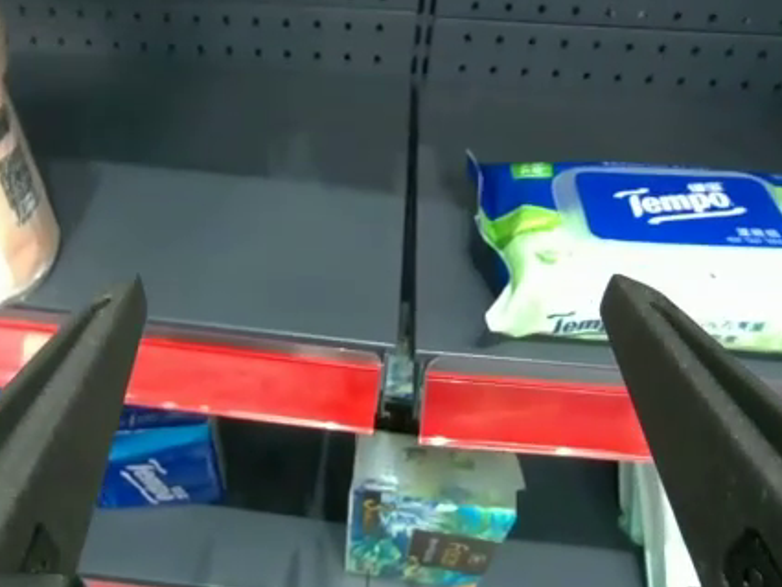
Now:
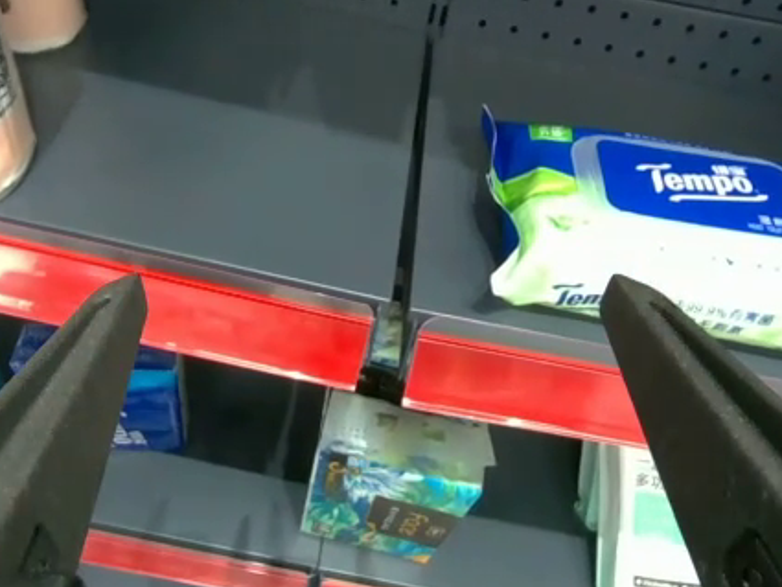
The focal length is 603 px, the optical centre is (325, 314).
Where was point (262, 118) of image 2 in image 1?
[263, 185]
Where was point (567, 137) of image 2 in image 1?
[547, 172]
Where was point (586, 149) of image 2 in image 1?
[565, 183]
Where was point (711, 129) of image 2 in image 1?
[694, 142]
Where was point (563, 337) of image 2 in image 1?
[564, 363]
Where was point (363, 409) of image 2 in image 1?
[391, 446]
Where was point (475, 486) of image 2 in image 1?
[509, 511]
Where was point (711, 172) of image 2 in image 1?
[687, 191]
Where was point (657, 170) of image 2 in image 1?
[635, 195]
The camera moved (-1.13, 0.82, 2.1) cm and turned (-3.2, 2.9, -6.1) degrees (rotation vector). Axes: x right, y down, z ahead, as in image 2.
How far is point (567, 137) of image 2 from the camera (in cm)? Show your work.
Match in image 1: (547, 172)
Lens distortion: small
Without the rotation = (547, 172) rotated by (3.2, -2.9, 6.1) degrees = (531, 162)
Shift in x = 531 - 567 = -36 px
Pixels from centre = 531 - 325 = 206 px
Depth = (focal length * move right - pixels from centre * move ahead) / shift = (603 * (-1.13) - 206 * 2.1) / (-36) = (-681.39 - 432.6) / (-36) = -1113.99 / (-36) = 30.9 cm
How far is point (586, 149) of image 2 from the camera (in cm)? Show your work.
Match in image 1: (565, 183)
Lens distortion: small
Without the rotation = (565, 183) rotated by (3.2, -2.9, 6.1) degrees = (547, 175)
Shift in x = 547 - 586 = -39 px
Pixels from centre = 547 - 325 = 222 px
Depth = (focal length * move right - pixels from centre * move ahead) / shift = (603 * (-1.13) - 222 * 2.1) / (-39) = (-681.39 - 466.2) / (-39) = -1147.59 / (-39) = 29.4 cm
